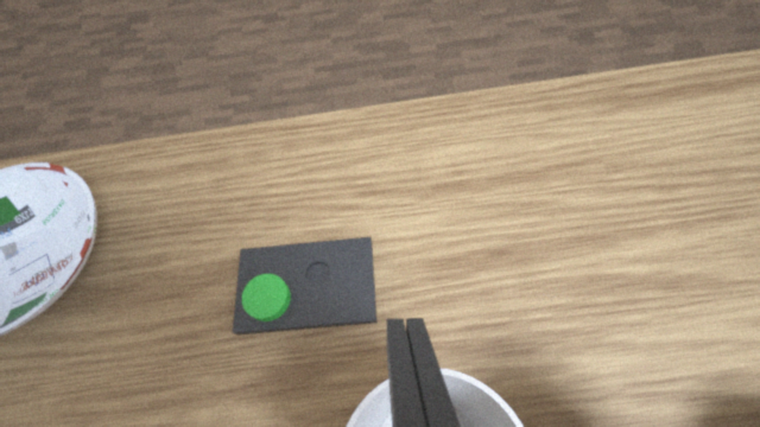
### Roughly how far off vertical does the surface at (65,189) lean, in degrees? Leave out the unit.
46

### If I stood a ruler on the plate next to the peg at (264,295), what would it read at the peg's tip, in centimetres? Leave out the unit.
0.9

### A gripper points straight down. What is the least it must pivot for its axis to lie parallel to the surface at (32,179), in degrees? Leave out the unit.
40

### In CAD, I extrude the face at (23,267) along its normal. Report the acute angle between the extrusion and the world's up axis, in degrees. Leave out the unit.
0

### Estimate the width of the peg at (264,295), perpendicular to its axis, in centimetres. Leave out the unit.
2.9

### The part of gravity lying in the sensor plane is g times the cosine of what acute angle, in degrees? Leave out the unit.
62

